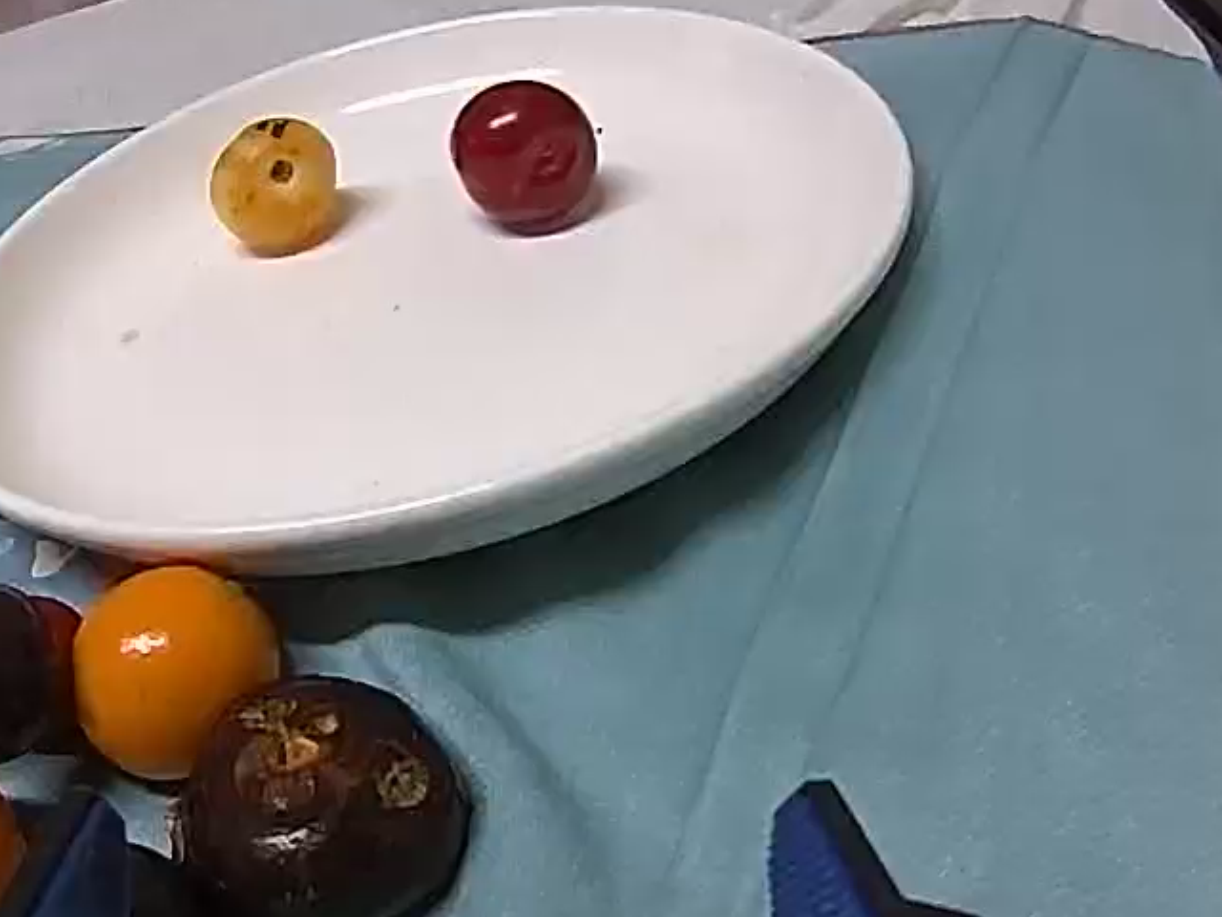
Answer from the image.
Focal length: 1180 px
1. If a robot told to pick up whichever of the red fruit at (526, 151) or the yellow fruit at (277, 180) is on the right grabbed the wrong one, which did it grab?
the yellow fruit
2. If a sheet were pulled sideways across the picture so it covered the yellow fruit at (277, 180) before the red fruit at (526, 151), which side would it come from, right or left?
left
